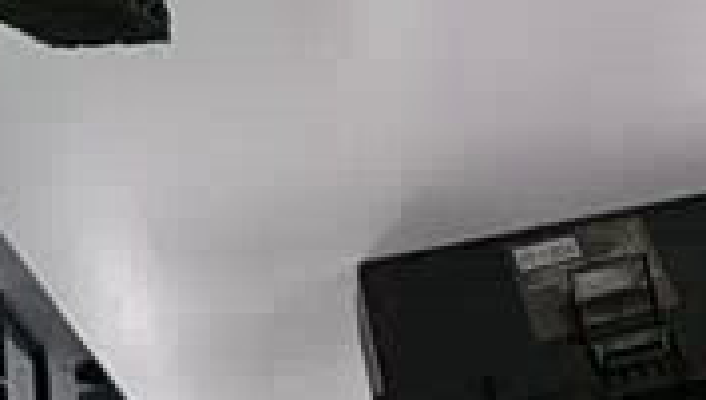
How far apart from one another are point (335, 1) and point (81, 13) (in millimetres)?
216

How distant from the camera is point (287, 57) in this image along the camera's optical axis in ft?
1.426

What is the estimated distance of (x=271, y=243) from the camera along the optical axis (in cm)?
57.6

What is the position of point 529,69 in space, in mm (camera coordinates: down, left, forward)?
(-73, -99, 477)

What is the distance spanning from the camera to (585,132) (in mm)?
543

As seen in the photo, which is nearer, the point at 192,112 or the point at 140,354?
the point at 192,112

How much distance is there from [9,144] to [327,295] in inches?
10.58

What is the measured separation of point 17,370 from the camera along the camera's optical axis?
7.106ft

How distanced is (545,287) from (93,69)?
334 millimetres

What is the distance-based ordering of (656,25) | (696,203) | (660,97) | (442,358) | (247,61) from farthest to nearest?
(696,203), (442,358), (660,97), (656,25), (247,61)

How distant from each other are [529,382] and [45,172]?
0.314 m

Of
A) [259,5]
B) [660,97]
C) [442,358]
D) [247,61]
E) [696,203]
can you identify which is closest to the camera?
[259,5]

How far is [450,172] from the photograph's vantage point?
550mm

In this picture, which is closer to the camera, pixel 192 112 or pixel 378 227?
pixel 192 112

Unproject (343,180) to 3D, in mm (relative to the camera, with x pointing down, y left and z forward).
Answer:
(-11, 4, 531)

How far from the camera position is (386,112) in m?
0.487

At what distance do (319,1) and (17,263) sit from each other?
1647mm

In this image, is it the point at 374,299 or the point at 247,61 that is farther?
the point at 374,299

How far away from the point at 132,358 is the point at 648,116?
0.418 m

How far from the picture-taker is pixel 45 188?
19.04 inches

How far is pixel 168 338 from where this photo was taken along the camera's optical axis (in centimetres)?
65.8

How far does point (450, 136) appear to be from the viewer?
0.517 m

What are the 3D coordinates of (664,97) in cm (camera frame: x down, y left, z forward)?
(-6.6, -19.6, 52.7)
